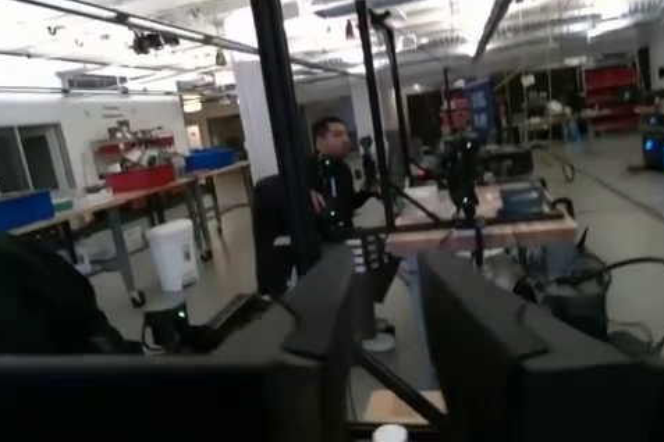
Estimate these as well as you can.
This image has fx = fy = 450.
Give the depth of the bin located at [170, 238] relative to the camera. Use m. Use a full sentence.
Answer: Along the camera's viewing axis, the bin located at [170, 238] is 4.22 metres out.
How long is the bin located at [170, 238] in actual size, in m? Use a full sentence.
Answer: The estimate for the length of the bin located at [170, 238] is 0.62 metres.
